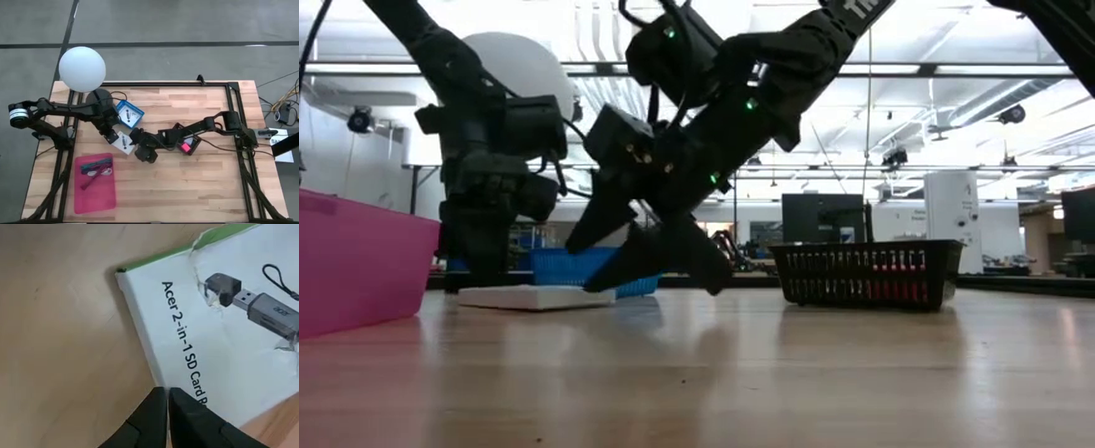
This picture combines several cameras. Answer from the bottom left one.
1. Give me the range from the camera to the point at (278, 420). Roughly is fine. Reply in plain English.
The z-distance from the camera to the point at (278, 420) is 11 cm.
